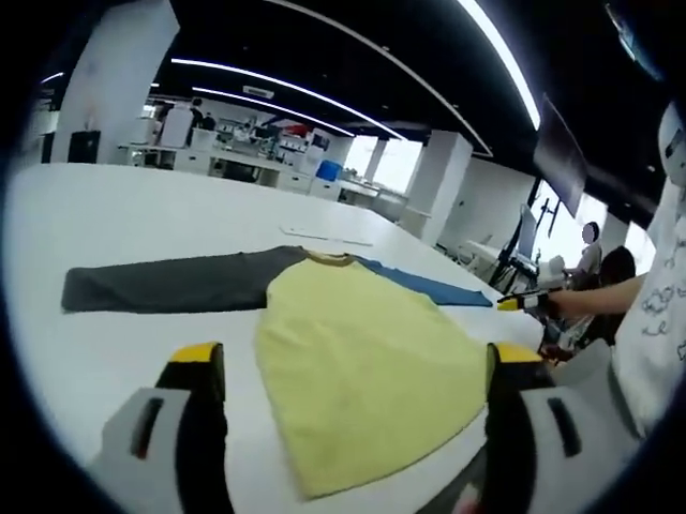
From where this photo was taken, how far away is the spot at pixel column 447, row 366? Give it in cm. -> Somewhere near 27.8 cm.
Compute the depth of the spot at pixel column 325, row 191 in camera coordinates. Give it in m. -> Its depth is about 2.673 m.
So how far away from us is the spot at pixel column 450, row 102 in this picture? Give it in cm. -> 294.5 cm, roughly.
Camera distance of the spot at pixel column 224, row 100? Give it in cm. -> The depth is 484.7 cm.
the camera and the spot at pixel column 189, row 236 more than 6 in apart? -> yes
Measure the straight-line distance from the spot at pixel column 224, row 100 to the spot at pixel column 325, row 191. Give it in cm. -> The distance is about 561.2 cm.
